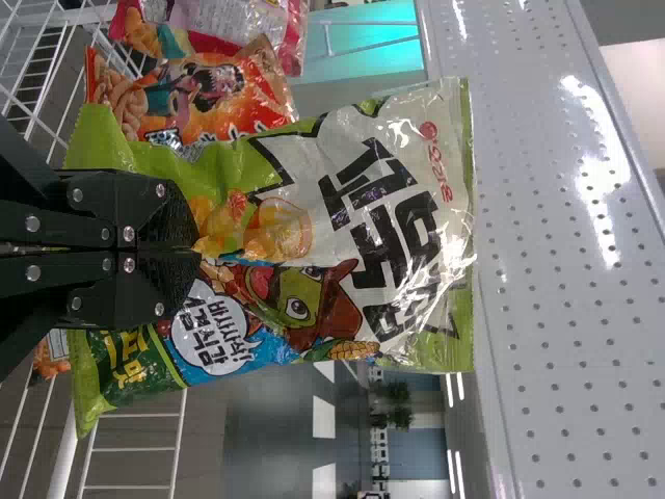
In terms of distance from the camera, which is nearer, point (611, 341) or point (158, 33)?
point (611, 341)

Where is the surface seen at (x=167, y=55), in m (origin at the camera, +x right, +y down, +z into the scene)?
(-0.201, -0.228, 0.483)

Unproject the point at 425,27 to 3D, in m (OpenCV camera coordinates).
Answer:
(0.108, -0.270, 0.499)

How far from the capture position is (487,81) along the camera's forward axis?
45.2cm

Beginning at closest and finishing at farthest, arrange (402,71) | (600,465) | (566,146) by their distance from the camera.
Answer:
(600,465)
(566,146)
(402,71)

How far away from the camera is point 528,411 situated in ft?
1.01

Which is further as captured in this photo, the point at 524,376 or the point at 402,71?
the point at 402,71

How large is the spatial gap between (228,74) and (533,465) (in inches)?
16.95

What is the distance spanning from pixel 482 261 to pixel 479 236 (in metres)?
0.03

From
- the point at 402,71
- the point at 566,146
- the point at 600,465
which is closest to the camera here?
the point at 600,465

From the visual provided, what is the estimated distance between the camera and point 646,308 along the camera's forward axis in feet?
1.08

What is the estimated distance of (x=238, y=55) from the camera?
0.43 metres

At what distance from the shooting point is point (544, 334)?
33.0 centimetres

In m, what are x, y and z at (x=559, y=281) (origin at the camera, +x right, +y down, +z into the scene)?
(0.190, 0.029, 0.347)

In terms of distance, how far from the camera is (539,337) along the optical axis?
0.33 metres

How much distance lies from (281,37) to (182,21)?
11.3cm

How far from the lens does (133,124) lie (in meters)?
0.39

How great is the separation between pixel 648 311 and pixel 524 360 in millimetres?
111

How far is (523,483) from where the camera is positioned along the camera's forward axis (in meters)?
0.29

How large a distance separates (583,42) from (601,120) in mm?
116

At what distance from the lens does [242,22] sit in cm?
46.6

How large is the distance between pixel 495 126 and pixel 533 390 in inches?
10.35
